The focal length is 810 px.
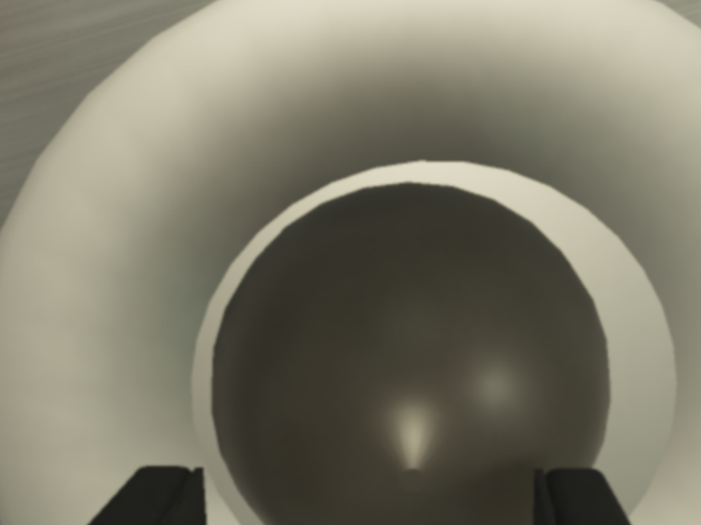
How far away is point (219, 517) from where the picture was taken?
0.617 feet

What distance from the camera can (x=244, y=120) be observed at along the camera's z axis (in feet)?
0.52

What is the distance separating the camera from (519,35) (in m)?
0.15

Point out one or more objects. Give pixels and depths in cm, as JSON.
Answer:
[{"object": "ball", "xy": [406, 383], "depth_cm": 10.7}, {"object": "plate", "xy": [526, 123], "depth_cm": 15.6}]

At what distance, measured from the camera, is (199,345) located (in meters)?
0.18

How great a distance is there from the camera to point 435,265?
4.44 inches

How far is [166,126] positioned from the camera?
157mm

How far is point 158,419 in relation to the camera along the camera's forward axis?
181mm
